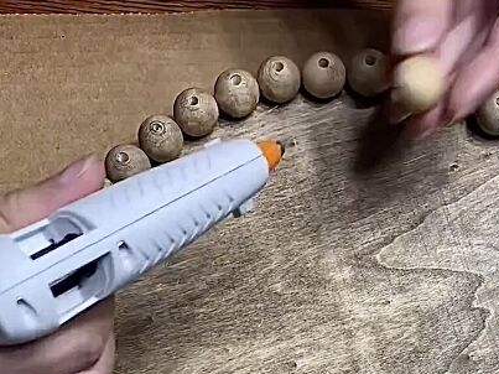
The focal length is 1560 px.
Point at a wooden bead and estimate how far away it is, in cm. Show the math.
Location: (417, 86)
Edge pixels: (403, 117), (430, 55)
Apparent span = √((430 - 403)² + (117 - 55)²) = 68 px
Actual span ≈ 2.3 cm
Depth = focal length × actual span / apparent span = 1560 × 2.3 / 68 = 52.8 cm
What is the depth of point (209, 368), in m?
0.568
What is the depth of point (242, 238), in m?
0.576
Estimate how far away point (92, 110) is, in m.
0.588
